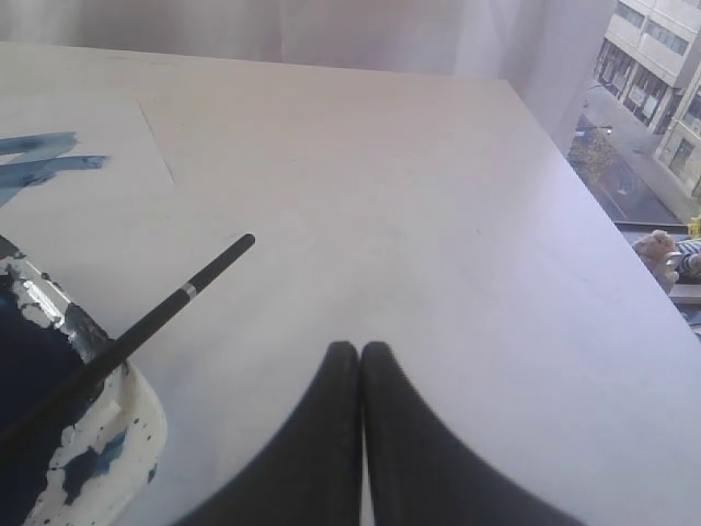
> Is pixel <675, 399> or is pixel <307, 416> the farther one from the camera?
pixel <675, 399>
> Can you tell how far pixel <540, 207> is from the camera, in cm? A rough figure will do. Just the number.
48
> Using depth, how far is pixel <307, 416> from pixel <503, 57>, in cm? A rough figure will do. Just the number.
73
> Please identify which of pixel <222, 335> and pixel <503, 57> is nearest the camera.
pixel <222, 335>
